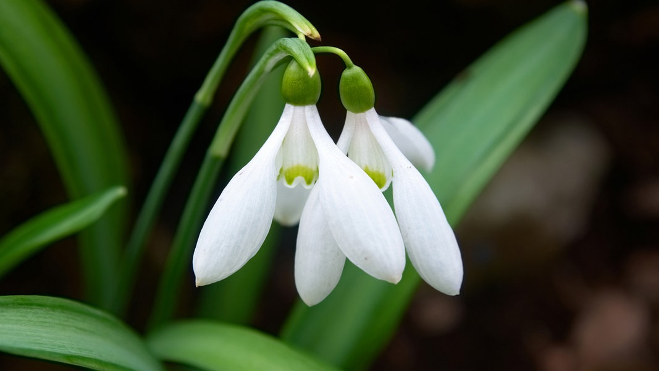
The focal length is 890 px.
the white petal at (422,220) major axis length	2.0 cm.
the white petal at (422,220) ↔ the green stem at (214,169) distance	3.2 cm.
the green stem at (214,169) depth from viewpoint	11.1 cm.
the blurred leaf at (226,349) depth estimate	10.7 cm.
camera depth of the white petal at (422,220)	8.9 cm.
